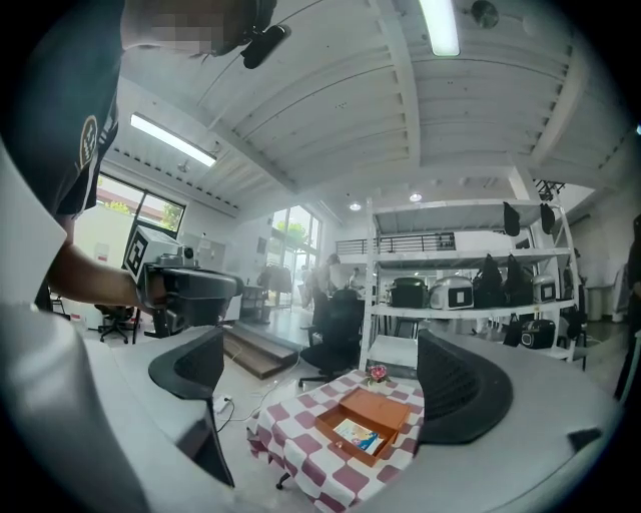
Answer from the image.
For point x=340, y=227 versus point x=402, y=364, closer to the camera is point x=402, y=364.
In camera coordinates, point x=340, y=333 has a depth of 1.56 meters.
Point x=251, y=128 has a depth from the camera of 1.39 meters.
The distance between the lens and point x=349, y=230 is 7.04 meters.
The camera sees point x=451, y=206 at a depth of 0.94 meters.
